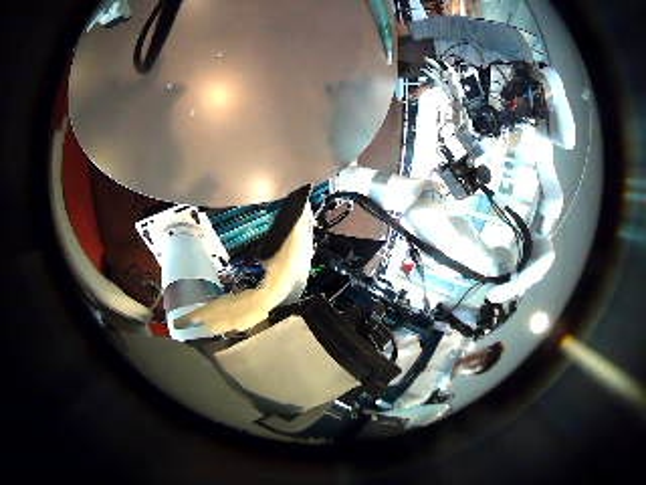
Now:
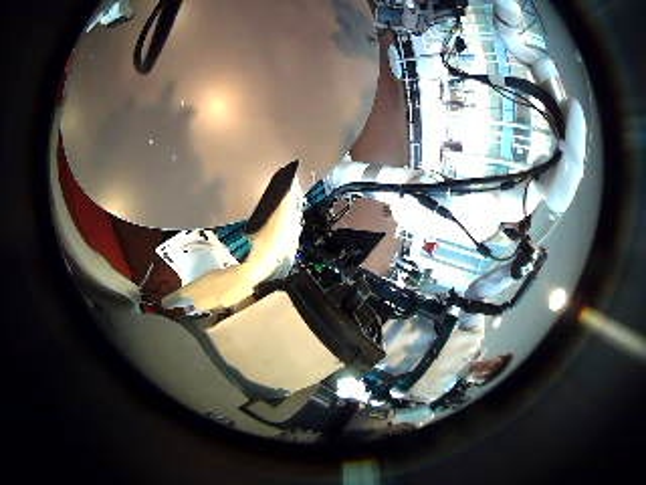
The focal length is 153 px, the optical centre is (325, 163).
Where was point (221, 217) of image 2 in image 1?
[225, 196]
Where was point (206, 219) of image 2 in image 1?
[208, 195]
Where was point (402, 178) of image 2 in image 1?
[413, 186]
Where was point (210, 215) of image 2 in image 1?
[214, 191]
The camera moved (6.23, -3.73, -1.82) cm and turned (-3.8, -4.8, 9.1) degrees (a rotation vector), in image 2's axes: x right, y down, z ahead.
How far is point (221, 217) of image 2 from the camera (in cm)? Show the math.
Same point in image 1: (225, 196)
Lens distortion: too large to triangulate
Depth ≈ 21.8 cm
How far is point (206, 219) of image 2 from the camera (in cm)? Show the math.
Same point in image 1: (208, 195)
Lens distortion: too large to triangulate
Depth ≈ 20.1 cm
